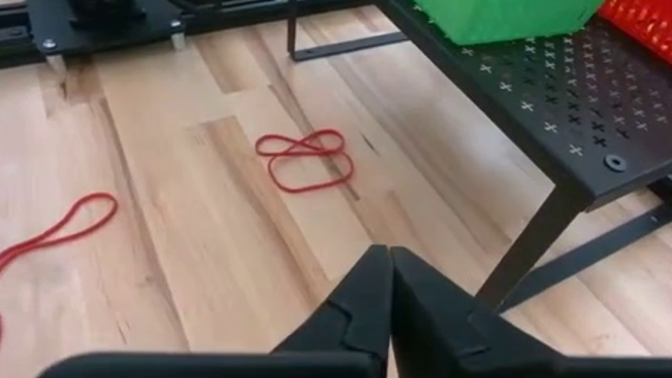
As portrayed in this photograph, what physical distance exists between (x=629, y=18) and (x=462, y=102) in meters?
0.181

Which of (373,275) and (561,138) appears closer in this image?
(373,275)

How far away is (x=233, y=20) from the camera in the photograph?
475 mm

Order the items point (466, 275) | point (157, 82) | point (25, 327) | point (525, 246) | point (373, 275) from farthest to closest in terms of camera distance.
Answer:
point (157, 82) > point (466, 275) > point (25, 327) > point (525, 246) > point (373, 275)

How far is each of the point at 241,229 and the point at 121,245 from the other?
0.252ft

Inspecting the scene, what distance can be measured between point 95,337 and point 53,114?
205 mm

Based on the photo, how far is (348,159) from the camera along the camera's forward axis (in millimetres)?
369

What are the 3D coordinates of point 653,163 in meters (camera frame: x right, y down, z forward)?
(0.141, -0.011, 0.194)

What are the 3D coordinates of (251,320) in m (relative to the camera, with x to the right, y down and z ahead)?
(-0.051, 0.079, 0.274)

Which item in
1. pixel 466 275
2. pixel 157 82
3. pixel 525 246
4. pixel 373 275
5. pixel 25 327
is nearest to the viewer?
pixel 373 275

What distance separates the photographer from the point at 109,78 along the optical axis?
16.01 inches

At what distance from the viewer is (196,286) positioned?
285 millimetres

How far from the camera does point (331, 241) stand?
0.316 meters

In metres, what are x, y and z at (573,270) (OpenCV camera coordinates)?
(0.171, 0.059, 0.317)

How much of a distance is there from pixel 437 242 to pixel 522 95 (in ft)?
0.448

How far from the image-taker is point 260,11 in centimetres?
48.1

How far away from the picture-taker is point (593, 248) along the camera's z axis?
1.088 feet

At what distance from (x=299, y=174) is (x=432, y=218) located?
107 mm

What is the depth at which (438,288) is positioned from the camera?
0.079 meters

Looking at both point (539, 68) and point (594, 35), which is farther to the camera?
point (594, 35)

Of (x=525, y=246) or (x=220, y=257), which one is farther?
(x=220, y=257)

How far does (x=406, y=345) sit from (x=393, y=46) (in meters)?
0.447

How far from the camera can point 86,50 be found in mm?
398
